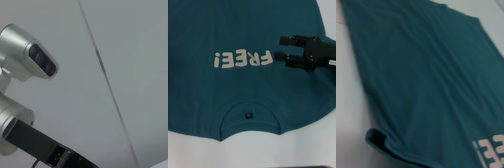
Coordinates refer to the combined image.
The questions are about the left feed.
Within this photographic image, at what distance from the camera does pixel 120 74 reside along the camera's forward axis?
89.4 centimetres

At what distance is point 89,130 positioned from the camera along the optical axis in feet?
2.940

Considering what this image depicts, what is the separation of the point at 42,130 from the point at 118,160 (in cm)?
15.3

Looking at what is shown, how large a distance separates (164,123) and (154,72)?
0.101 m

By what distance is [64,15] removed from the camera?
862 millimetres

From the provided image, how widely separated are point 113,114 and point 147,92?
0.253 feet

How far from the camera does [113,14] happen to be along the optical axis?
877 millimetres

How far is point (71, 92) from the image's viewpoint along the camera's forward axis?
882 mm

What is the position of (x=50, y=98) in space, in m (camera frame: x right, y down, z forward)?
(-0.058, 0.026, 0.875)

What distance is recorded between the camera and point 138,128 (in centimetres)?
91.2

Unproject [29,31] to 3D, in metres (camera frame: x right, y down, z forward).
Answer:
(-0.093, -0.091, 0.854)

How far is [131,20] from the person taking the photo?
883 millimetres

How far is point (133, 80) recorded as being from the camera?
2.950 ft

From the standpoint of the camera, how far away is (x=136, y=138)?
91.4 cm

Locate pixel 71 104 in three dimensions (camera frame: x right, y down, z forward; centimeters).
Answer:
(-2.2, 3.7, 88.5)

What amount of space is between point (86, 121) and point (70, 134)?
0.037 metres
